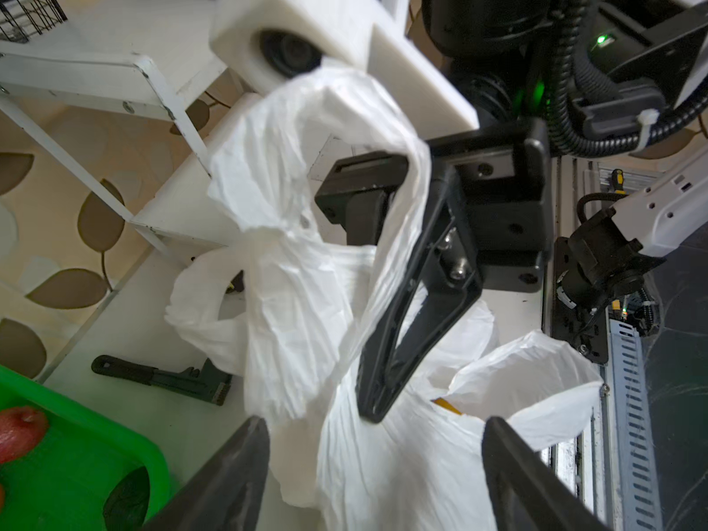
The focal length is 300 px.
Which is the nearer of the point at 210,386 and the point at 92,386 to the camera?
the point at 210,386

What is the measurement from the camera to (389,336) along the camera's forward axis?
0.103m

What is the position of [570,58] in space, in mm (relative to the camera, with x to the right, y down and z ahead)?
(95, -85, 122)

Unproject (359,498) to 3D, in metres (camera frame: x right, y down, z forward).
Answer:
(0.002, 0.075, 0.102)

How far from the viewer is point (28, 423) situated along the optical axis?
41.6 centimetres

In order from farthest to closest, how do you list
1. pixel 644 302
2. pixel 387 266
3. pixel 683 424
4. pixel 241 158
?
1. pixel 644 302
2. pixel 683 424
3. pixel 387 266
4. pixel 241 158

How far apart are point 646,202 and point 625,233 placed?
0.114 feet

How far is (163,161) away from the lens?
2.045ft

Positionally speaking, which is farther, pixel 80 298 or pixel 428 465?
pixel 80 298

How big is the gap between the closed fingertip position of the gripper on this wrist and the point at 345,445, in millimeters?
11

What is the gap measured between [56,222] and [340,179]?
22.58 inches

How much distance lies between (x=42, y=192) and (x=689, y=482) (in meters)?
0.919

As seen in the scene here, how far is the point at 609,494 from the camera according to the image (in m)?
0.316

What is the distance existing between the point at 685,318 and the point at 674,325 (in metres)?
0.022

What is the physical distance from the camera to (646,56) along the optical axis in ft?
0.426

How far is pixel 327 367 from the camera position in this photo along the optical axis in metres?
0.092

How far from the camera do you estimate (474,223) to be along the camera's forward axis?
4.77 inches

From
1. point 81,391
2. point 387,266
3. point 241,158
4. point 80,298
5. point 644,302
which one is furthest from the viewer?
point 80,298

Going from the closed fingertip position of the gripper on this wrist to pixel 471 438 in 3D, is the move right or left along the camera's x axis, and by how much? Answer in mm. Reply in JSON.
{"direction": "right", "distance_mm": 40}

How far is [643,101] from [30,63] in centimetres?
38.2

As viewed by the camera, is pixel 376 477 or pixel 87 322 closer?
pixel 376 477

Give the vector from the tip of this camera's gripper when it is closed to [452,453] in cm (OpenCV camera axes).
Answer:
(3.2, 1.8, 1.8)

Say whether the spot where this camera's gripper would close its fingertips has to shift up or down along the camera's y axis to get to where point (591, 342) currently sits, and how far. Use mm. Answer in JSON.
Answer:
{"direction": "down", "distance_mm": 51}

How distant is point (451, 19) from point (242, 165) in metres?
0.132

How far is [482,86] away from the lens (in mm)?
147

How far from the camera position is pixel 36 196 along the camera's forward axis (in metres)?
0.466

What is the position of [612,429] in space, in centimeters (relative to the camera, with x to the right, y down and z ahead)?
(32.5, 19.2, 34.6)
